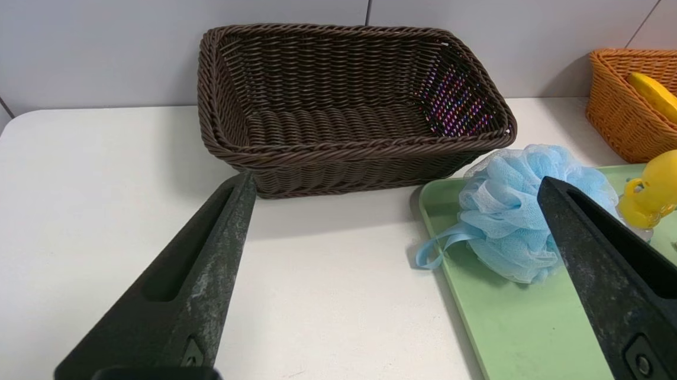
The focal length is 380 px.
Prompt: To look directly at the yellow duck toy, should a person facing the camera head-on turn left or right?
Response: left

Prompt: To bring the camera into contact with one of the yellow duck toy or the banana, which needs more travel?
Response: the banana

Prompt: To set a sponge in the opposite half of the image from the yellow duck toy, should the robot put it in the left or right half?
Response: left

